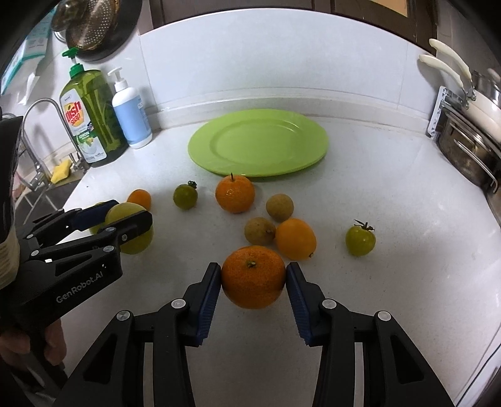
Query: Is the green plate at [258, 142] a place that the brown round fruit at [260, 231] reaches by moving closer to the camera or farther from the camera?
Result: Farther
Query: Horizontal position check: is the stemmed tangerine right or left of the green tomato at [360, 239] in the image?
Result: Left
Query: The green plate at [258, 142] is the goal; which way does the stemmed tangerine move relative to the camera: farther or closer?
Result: Farther
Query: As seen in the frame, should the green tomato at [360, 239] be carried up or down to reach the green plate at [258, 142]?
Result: Up
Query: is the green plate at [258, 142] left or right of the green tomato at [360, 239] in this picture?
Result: Left
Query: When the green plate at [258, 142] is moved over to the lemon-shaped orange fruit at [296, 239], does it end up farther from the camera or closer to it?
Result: Closer
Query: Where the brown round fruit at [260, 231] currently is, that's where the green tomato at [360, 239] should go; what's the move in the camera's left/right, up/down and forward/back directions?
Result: Left by 8.8 cm, then up by 0.8 cm, then forward by 1.5 cm
